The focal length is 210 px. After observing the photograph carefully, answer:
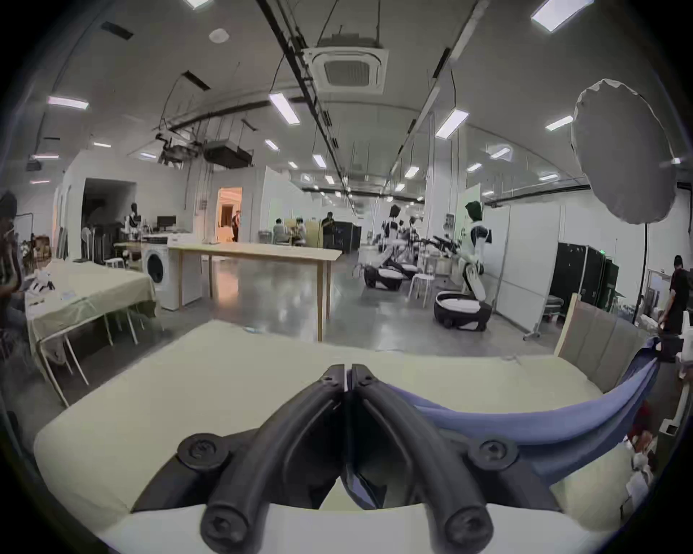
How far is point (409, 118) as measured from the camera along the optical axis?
5.096 meters

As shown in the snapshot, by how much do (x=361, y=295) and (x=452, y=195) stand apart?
13.600 feet

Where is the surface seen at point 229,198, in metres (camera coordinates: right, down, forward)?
(-4.298, -2.919, 6.389)

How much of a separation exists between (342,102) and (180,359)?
702.4cm

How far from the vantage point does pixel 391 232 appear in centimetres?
344.8

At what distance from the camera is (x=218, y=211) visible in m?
6.314

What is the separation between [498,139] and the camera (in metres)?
4.594

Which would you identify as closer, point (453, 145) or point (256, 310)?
point (256, 310)

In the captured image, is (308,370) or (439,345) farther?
(439,345)

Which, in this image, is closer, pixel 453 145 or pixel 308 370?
pixel 308 370

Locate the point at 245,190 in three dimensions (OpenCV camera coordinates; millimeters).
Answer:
(-3465, -2970, 6083)

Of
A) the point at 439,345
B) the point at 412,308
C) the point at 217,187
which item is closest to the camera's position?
the point at 439,345

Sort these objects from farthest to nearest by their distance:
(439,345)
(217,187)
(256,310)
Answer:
(217,187) → (256,310) → (439,345)

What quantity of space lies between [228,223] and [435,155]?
7269 millimetres

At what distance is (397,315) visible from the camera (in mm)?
2549

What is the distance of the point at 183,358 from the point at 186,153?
771.6 cm

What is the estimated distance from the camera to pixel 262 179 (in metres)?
5.940

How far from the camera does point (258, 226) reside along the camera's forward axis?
20.470ft

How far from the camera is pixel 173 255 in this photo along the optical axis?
1656 mm

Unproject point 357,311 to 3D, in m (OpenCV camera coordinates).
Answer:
(0.137, 0.443, 2.627)

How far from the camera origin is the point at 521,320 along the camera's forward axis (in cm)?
214.4

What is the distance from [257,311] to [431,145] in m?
6.213

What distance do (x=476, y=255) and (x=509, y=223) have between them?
138.7 cm
